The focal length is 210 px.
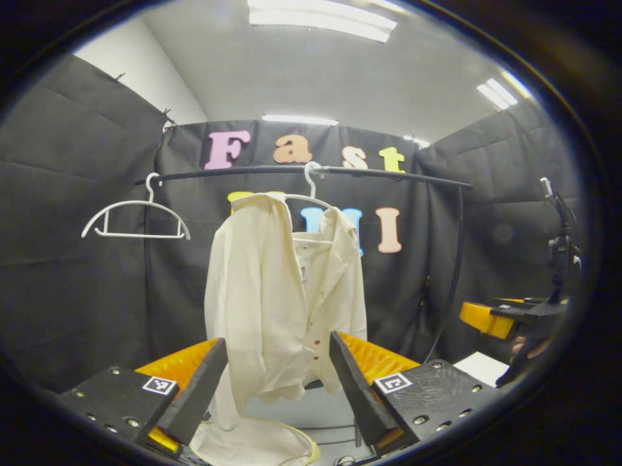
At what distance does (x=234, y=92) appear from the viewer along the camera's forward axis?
1.933 m

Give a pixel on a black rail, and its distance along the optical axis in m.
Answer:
(316, 171), 0.444 m

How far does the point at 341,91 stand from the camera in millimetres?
1919

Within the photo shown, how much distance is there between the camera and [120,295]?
660 millimetres

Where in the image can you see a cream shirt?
[281, 298]

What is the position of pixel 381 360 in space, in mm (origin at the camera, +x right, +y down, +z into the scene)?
(47, 85, 97)

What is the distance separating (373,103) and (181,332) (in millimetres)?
3207

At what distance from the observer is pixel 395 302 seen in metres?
1.164

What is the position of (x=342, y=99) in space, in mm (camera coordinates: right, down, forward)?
(487, -1886, 2080)

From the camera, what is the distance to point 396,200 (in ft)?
3.966

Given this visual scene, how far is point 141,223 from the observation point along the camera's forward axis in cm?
93.2

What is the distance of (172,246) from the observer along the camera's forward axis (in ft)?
3.120

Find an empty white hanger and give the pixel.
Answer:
(135, 217)

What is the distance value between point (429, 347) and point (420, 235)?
84.5 cm

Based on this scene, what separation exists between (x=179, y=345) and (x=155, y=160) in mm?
1395

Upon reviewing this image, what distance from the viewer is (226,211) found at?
3.512 feet

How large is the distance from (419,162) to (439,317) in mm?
1083

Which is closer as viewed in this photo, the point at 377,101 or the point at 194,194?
the point at 194,194

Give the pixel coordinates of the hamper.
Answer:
(255, 443)

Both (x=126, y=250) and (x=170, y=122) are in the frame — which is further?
(x=170, y=122)
